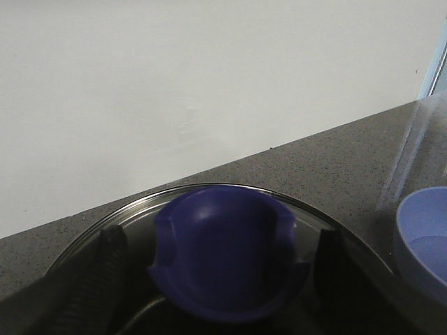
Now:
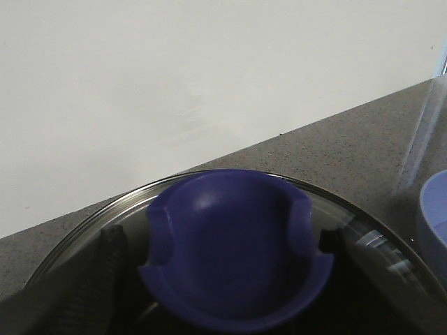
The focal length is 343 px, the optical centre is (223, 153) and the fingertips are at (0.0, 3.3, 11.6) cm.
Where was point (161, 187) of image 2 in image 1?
[162, 198]
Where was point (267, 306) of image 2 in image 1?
[251, 301]
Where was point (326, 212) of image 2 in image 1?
[307, 225]
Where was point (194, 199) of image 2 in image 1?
[194, 211]
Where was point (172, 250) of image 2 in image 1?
[175, 253]
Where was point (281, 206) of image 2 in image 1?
[269, 220]
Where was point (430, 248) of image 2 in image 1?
[404, 262]
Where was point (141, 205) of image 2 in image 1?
[143, 213]
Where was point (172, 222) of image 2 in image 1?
[175, 230]
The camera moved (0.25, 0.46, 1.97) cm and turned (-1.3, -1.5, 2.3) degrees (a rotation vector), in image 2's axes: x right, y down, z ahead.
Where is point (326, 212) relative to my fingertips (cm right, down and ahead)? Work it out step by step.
Same point in image 1: (307, 225)
Lens distortion: small
Corrected for the turn = (307, 225) rotated by (1.3, 1.5, -2.3) degrees = (319, 214)
Parallax in x = 319 − 326 = -7 px, too small to triangulate
Depth by eye ≈ 18.0 cm
Right of the camera = (x − centre x) × depth ÷ focal length = (326 − 223) × 18.0 ÷ 343 = 5.4 cm
Down from the camera = (y − centre y) × depth ÷ focal length = (212 − 153) × 18.0 ÷ 343 = 3.1 cm
Offset = (right, down, depth) − fingertips = (5.4, 3.1, 18.0) − (0.0, 3.3, 11.6) = (5.4, -0.2, 6.4) cm
If I closed now, would that point be between the fingertips? no
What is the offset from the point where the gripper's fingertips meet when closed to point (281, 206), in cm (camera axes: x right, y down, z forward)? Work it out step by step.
Same point in image 1: (269, 220)
Lens distortion: small
Corrected for the turn = (269, 220) rotated by (1.3, 1.5, -2.3) degrees = (280, 210)
Parallax in y = 210 − 206 = 4 px, too small to triangulate
Depth by eye ≈ 11.9 cm
Right of the camera = (x − centre x) × depth ÷ focal length = (281 − 223) × 11.9 ÷ 343 = 2.0 cm
Down from the camera = (y − centre y) × depth ÷ focal length = (206 − 153) × 11.9 ÷ 343 = 1.8 cm
Offset = (right, down, depth) − fingertips = (2.0, 1.8, 11.9) − (0.0, 3.3, 11.6) = (2.0, -1.5, 0.3) cm
If I closed now, would that point be between the fingertips? maybe
